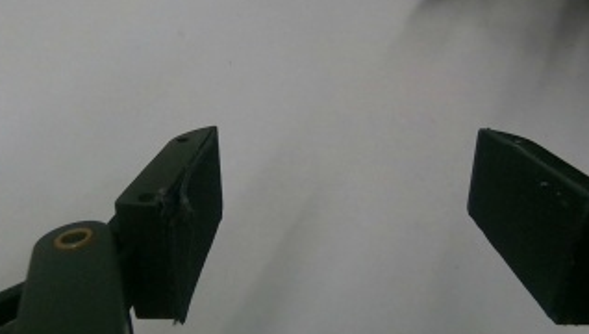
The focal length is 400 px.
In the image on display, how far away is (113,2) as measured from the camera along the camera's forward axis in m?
0.230

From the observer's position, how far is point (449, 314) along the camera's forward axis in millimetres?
172

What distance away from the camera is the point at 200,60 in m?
0.218

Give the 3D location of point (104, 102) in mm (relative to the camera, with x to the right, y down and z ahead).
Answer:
(-93, -31, 198)

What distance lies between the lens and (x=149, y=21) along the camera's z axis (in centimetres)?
22.6

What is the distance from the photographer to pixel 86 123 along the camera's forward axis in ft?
0.629

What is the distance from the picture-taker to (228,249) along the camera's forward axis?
0.567 ft

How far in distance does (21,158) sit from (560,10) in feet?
1.151

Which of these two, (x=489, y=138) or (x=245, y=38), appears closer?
(x=489, y=138)

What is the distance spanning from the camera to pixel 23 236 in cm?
16.5

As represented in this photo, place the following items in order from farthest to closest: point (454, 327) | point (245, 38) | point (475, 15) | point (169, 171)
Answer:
point (475, 15) > point (245, 38) > point (454, 327) > point (169, 171)

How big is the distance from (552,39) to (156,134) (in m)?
0.265

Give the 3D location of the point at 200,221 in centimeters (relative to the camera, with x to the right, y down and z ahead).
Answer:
(-2.0, 1.2, 8.9)

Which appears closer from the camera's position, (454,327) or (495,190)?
(495,190)

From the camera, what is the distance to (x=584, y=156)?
0.223m

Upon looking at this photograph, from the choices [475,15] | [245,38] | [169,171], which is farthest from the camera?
[475,15]

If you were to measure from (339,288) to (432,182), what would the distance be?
0.239ft

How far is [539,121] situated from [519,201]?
0.583 feet

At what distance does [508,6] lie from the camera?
27.8 cm

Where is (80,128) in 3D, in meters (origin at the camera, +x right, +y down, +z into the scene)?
(-0.100, -0.018, 0.190)

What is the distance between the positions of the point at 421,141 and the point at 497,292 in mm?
80

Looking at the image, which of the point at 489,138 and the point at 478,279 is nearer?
the point at 489,138

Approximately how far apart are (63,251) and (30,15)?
0.206 meters
